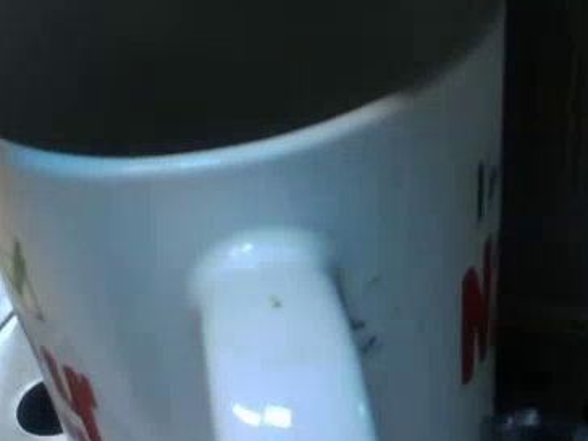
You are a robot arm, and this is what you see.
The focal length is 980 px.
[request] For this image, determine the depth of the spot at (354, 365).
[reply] approximately 10.2cm
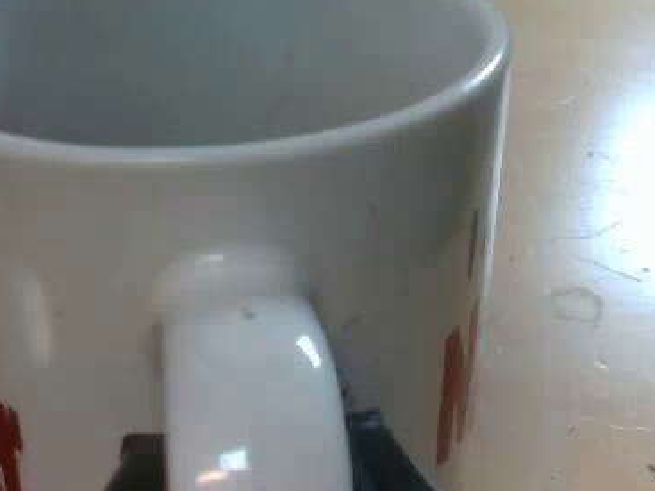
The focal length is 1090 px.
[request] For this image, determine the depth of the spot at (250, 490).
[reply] approximately 8.8cm
